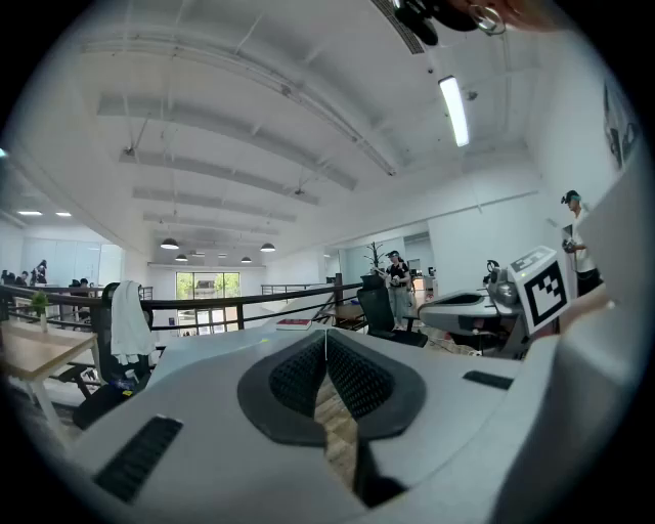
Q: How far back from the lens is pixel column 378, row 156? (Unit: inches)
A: 104.9 in
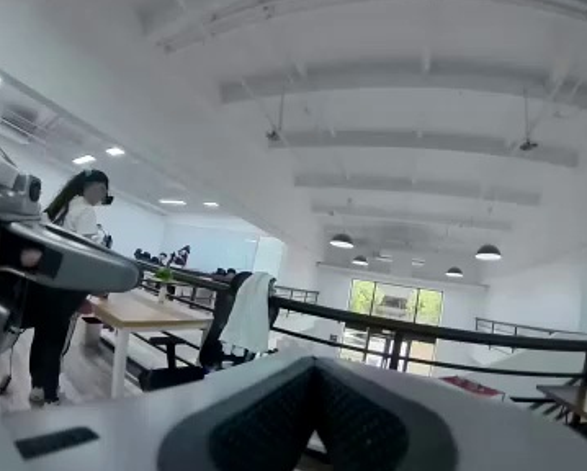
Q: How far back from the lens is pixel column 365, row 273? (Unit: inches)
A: 257.7 in
